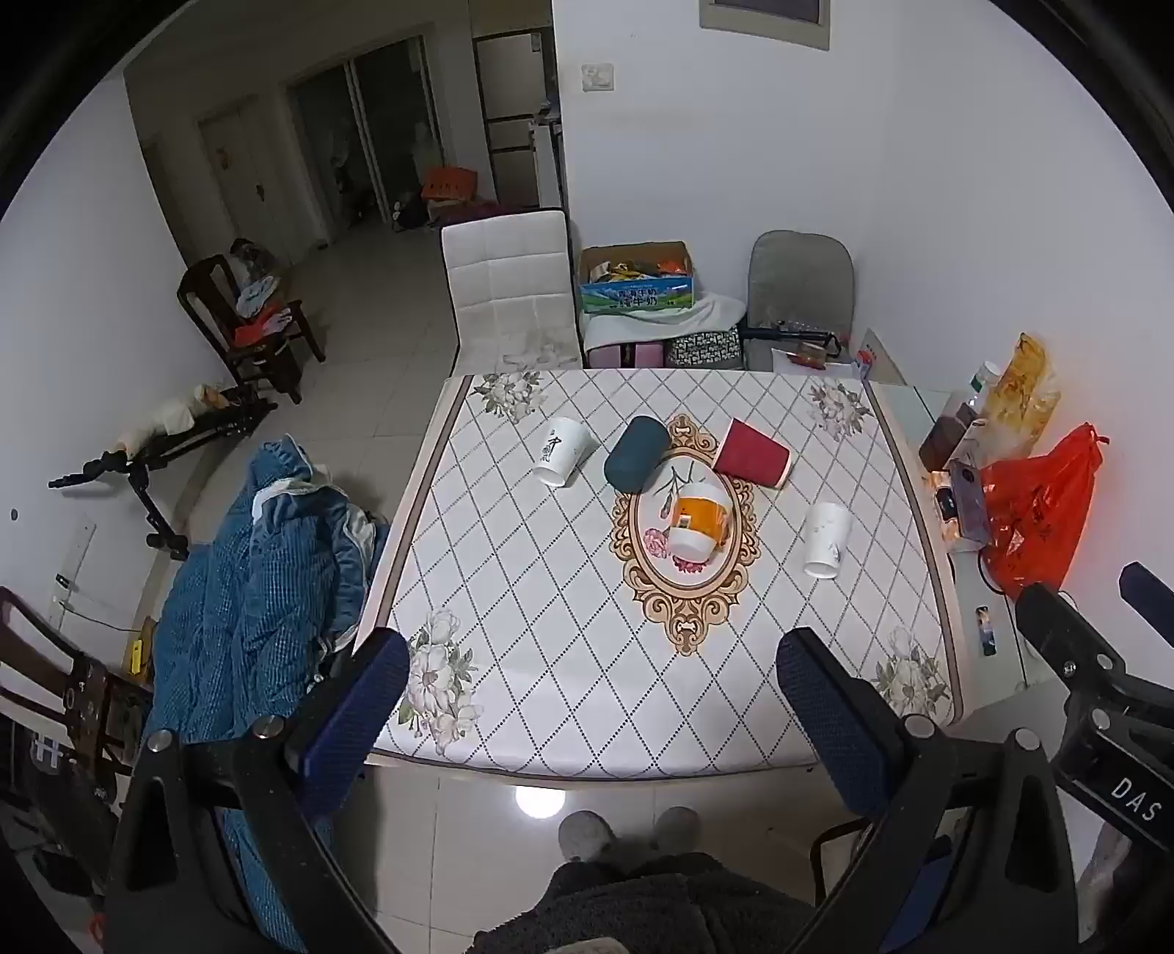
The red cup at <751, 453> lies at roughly 63.7cm from the camera.
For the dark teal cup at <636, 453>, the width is 7.2cm.
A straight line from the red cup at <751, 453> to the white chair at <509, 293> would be 105.1cm long.
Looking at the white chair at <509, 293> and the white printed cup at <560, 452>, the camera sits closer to the white printed cup.
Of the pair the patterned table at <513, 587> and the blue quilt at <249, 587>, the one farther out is the blue quilt.
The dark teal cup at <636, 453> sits 65.5cm from the camera.
